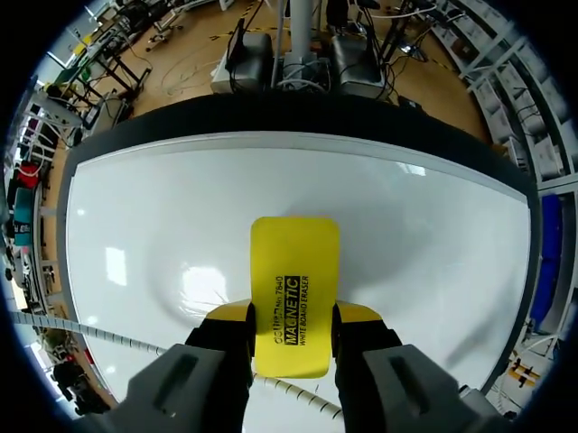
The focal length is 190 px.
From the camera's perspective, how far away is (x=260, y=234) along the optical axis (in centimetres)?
9.5

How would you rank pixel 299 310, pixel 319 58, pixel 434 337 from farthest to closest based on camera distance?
pixel 319 58 > pixel 434 337 > pixel 299 310

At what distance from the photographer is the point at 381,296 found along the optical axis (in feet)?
0.466

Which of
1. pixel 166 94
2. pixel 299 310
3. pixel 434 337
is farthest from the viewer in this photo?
pixel 166 94

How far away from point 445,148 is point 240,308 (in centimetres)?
24.2

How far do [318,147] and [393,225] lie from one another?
91mm

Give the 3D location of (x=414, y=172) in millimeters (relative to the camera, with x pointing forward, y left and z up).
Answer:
(148, -113, 45)

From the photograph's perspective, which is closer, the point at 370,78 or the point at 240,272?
the point at 240,272

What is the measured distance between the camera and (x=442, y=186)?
0.147 meters

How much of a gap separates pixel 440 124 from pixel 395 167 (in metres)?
0.113

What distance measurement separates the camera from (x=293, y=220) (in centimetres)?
9.6

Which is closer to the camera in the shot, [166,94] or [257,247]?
[257,247]

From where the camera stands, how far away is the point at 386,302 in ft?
0.464

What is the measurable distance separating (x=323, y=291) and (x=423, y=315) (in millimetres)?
136

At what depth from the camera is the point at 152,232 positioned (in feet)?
0.485

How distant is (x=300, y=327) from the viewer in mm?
89

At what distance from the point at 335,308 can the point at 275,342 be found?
0.038 metres

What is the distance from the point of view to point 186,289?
0.144 meters

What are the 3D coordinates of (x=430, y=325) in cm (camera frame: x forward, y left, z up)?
(13.8, -14.3, -11.0)

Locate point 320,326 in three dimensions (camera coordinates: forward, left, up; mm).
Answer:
(89, -14, -55)

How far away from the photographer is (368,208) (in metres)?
0.146

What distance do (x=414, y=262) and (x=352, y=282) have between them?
0.061 meters
